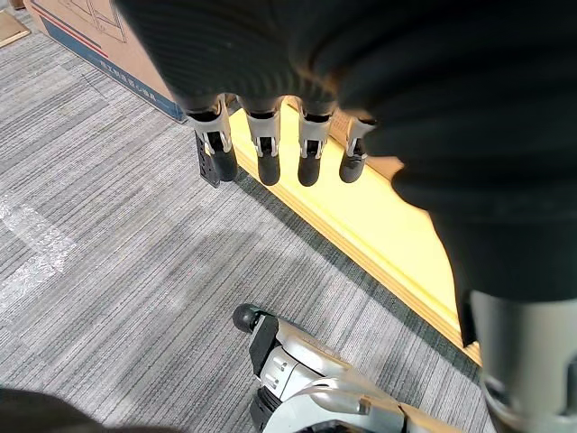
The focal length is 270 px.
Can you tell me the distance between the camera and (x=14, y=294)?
1.768 feet

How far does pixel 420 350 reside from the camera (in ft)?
2.037

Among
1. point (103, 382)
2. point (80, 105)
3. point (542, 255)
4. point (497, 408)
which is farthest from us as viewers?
point (80, 105)

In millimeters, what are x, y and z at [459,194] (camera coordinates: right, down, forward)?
(39, -7, 65)

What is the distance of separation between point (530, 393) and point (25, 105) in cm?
102.7

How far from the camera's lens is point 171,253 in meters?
0.607

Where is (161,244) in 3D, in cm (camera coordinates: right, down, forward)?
(-30.4, 4.3, 61.1)

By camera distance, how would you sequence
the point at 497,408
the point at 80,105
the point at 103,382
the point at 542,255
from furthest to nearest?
the point at 80,105
the point at 103,382
the point at 497,408
the point at 542,255

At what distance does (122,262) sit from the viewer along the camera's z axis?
1.931ft

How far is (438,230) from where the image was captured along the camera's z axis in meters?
0.080

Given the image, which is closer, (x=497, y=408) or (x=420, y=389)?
(x=497, y=408)

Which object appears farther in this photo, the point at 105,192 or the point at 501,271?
the point at 105,192

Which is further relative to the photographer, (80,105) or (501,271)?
(80,105)

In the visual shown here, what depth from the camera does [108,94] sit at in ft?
2.397

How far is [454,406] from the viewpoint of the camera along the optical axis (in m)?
0.595

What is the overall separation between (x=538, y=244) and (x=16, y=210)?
850mm

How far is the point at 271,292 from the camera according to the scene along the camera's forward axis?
606 mm

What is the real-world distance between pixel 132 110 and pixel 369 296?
2.532 ft

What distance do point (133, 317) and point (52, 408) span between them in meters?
0.479

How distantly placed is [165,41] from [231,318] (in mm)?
578

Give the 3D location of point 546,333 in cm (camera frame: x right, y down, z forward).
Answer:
(7.1, 3.1, 7.8)

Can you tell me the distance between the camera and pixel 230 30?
0.191 ft
